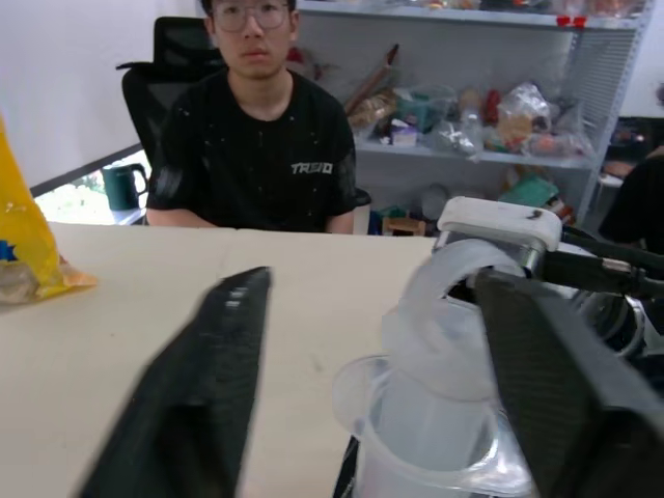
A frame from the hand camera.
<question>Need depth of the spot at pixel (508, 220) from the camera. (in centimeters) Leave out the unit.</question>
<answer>16</answer>
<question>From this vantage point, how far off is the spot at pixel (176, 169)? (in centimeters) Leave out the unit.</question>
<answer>88</answer>
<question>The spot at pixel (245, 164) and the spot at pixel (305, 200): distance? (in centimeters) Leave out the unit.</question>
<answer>16</answer>
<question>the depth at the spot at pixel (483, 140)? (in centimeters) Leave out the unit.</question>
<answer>151</answer>
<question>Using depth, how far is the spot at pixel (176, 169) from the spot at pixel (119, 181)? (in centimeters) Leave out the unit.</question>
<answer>67</answer>
